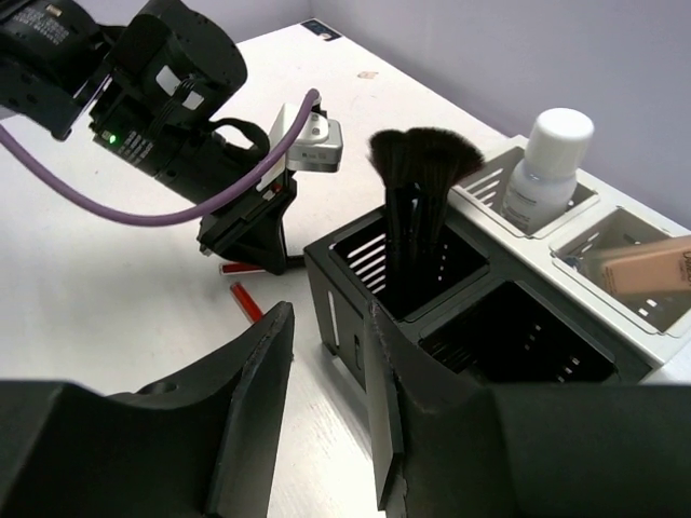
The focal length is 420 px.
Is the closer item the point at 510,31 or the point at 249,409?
the point at 249,409

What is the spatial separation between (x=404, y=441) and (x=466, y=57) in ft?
2.11

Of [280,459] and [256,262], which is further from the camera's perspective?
[256,262]

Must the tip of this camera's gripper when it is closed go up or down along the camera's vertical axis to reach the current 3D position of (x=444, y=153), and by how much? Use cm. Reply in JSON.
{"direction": "up", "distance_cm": 9.0}

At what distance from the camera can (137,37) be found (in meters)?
0.25

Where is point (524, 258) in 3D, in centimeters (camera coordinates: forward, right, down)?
(27.2, 11.5, -0.4)

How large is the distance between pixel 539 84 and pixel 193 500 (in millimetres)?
582

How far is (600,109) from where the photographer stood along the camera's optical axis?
464 millimetres

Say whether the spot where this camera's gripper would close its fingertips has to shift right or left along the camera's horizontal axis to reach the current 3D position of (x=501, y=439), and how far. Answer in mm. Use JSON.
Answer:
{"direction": "right", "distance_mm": 18}

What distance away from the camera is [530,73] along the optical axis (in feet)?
1.70

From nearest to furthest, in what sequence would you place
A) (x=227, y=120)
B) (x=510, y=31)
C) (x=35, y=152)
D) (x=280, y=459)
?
(x=280, y=459), (x=227, y=120), (x=510, y=31), (x=35, y=152)

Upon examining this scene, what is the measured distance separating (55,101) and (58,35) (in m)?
0.04

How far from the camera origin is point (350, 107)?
2.095ft

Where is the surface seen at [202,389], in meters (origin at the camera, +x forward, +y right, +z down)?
(0.075, -0.025, 0.022)

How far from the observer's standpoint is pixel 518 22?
0.50 meters

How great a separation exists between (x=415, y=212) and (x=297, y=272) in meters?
0.18

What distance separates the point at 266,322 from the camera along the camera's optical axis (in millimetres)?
123

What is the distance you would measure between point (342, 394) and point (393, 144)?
20.6 centimetres

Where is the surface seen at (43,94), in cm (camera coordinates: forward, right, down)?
(26.1, -18.9, -10.7)

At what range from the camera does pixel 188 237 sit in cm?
48.5

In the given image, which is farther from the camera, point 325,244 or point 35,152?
point 35,152

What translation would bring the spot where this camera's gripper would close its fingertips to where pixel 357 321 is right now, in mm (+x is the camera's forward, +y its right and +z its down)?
(114, 14, 18)

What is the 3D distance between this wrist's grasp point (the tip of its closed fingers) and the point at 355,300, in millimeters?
112

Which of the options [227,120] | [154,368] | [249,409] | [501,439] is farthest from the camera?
[154,368]

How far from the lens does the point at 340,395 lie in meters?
0.35

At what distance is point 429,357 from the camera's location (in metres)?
0.10

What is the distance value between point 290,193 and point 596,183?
0.23 meters
